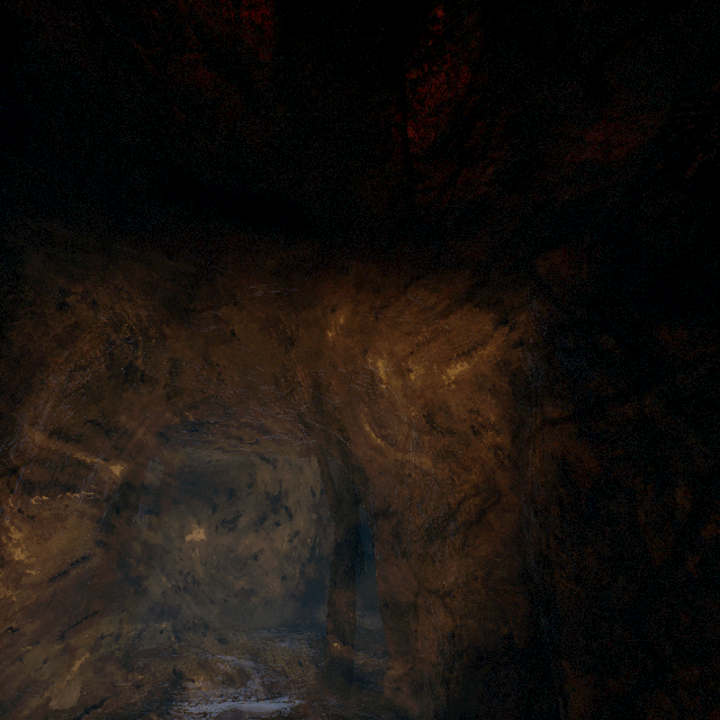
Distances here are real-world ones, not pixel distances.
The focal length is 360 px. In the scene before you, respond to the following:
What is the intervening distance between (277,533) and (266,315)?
9347 millimetres

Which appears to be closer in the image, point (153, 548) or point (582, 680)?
point (582, 680)

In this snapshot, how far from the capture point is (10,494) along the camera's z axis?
4113 mm

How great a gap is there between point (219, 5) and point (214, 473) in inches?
472

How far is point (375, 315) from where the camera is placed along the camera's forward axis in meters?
4.22

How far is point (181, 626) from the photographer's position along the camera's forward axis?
9.81 metres

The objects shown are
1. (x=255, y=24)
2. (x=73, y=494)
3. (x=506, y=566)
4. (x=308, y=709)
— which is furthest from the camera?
(x=73, y=494)

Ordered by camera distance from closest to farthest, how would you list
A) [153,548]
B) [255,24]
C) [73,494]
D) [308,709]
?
[255,24], [308,709], [73,494], [153,548]

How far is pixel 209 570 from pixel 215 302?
968 centimetres

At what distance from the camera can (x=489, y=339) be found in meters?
4.50

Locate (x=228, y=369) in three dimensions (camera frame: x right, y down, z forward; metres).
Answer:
(-2.08, 0.15, 5.71)

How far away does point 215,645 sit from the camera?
8125 millimetres

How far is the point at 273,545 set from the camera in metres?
11.2

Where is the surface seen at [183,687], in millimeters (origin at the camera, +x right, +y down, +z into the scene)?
(-2938, 5473, 6008)

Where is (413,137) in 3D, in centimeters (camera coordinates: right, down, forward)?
(34, -140, 228)

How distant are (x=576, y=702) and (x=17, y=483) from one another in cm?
580

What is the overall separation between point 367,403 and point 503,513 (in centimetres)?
324

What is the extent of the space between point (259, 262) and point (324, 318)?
1.18 meters

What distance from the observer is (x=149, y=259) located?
138 inches

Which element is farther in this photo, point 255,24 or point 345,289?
point 345,289

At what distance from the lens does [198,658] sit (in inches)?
271

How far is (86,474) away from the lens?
550 centimetres
